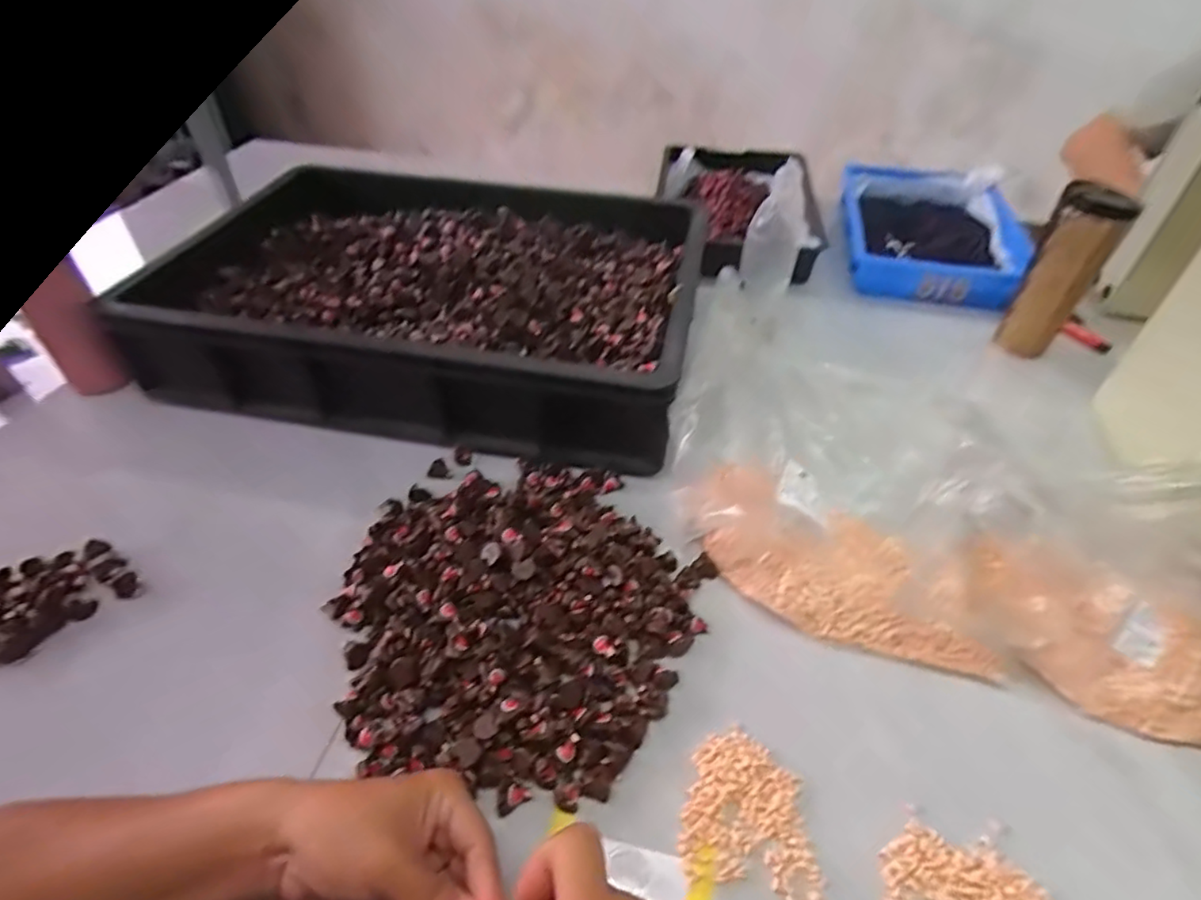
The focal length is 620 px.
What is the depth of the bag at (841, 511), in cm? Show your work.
Edges: (674, 451), (1015, 669)
Real span ≈ 38.7 cm
Apparent span = √((1015 - 674)² + (669 - 451)²) = 405 px
Distance from the camera = focal length × real span / apparent span = 620 × 38.7 / 405 = 59.2 cm
